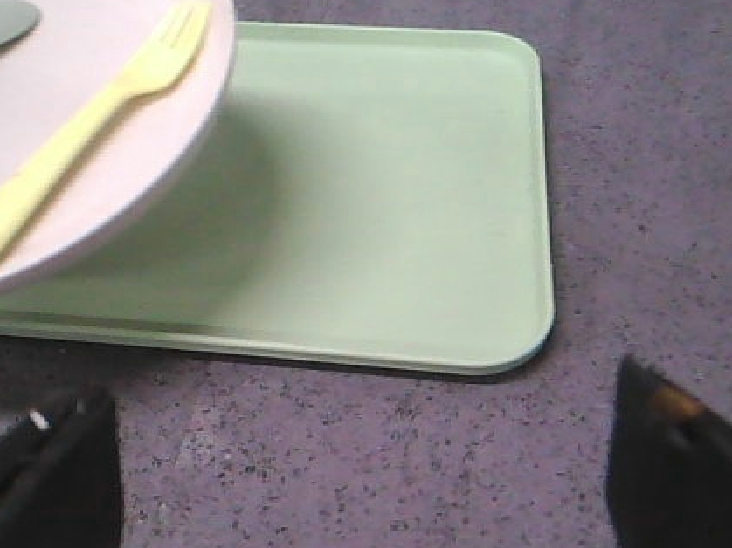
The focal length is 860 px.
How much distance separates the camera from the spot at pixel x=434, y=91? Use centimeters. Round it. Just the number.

50

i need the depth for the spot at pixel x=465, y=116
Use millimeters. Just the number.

481

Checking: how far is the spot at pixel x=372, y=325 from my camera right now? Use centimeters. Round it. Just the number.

37

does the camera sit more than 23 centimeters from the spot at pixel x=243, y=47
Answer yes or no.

yes

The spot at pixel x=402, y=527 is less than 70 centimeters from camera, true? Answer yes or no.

yes

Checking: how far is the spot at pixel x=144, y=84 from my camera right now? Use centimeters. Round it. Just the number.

37

